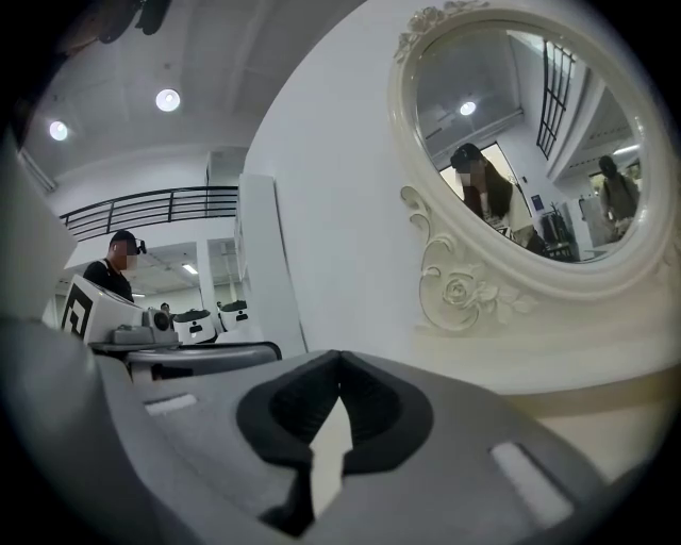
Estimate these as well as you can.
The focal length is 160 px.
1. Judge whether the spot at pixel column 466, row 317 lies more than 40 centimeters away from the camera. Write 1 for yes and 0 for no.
0
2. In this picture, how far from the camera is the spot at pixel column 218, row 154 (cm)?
306.8 centimeters from the camera.
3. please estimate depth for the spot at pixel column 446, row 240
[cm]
Its depth is about 25.8 centimeters.
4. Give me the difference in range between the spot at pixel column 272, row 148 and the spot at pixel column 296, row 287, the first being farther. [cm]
My estimate is 14.7 centimeters.
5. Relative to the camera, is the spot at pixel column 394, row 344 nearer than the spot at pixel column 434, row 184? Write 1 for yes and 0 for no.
0
